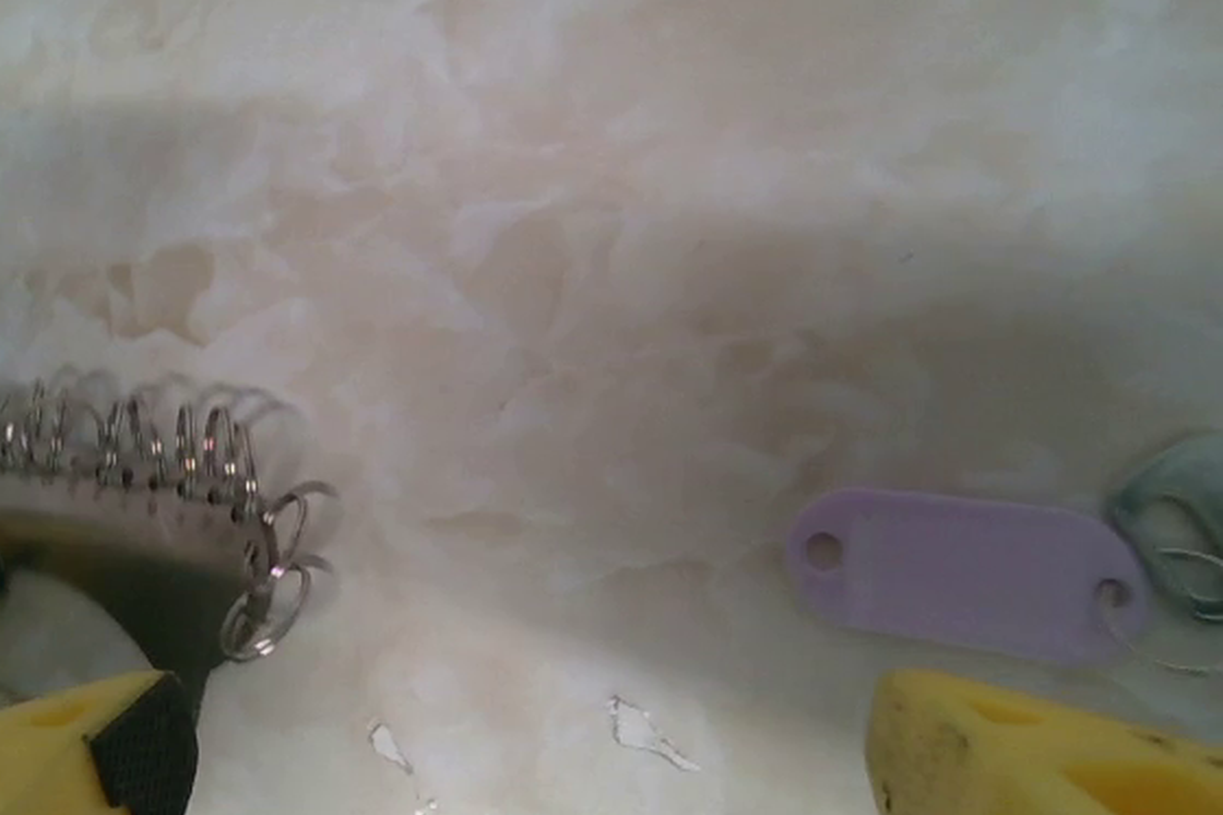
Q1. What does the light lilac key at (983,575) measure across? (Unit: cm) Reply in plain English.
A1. The light lilac key at (983,575) measures 2.2 cm across.

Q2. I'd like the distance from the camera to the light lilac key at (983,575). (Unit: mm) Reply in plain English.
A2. From the viewpoint of this photo, the light lilac key at (983,575) is 128 mm away.

